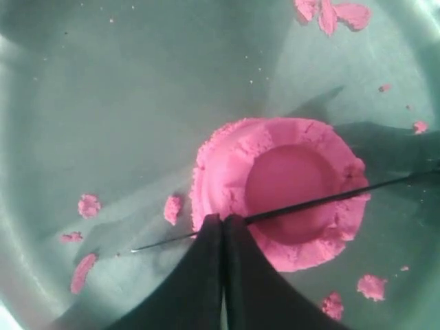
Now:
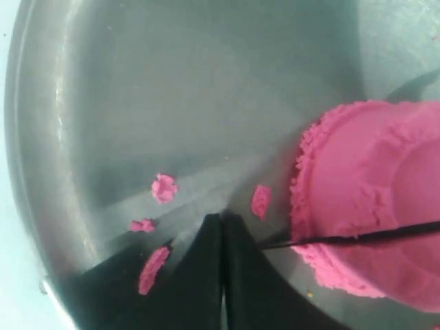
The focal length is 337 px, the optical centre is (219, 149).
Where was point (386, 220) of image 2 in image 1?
[238, 211]
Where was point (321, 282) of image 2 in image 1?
hidden
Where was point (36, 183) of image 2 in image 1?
out of view
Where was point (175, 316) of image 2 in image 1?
on the gripper
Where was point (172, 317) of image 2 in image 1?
on the gripper
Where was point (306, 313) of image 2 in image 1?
on the gripper
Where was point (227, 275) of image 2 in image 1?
on the gripper
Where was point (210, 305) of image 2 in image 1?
on the gripper
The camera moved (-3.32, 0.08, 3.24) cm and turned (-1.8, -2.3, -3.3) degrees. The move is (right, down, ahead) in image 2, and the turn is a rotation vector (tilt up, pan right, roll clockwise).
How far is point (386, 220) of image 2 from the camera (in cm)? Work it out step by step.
Match in image 1: (238, 211)
Lens distortion: small
Without the rotation = (238, 211) rotated by (1.8, 2.3, 3.3) degrees = (248, 202)
Shift in x = 248 - 386 = -138 px
Pixels from centre = 248 - 219 = 29 px
Depth = (focal length * move right - pixels from centre * move ahead) / shift = (337 * (-3.32) - 29 * 3.24) / (-138) = (-1118.84 - 93.96) / (-138) = -1212.8 / (-138) = 8.8 cm
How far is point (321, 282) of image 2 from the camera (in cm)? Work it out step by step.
Match in image 1: hidden, so can't triangulate
Estimated depth ~ 12.3 cm
